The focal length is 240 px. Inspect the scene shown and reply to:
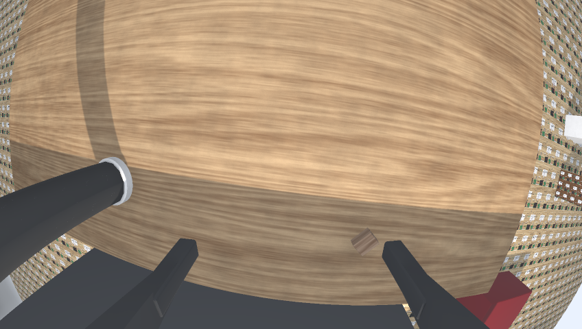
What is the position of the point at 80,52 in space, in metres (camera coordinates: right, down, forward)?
(-0.439, -0.234, 0.319)

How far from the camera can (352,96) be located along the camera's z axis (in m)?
0.328

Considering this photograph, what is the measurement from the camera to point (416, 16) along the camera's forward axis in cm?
29.6

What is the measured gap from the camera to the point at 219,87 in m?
0.331

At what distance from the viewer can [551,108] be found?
0.904 m

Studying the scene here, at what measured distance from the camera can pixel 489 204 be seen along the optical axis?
352 mm

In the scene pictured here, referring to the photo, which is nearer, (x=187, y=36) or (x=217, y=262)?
(x=187, y=36)

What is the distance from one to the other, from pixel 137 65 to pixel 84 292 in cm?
87.5

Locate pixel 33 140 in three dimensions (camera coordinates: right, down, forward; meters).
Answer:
(-0.677, -0.064, 0.360)

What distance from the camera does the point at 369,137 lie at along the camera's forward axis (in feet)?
1.109

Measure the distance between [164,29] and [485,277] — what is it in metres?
0.835

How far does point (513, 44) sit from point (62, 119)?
96.7 centimetres

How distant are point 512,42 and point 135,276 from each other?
1.394 meters

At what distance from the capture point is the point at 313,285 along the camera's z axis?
0.391m

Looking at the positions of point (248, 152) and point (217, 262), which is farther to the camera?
point (217, 262)

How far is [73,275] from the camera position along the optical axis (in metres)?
0.617
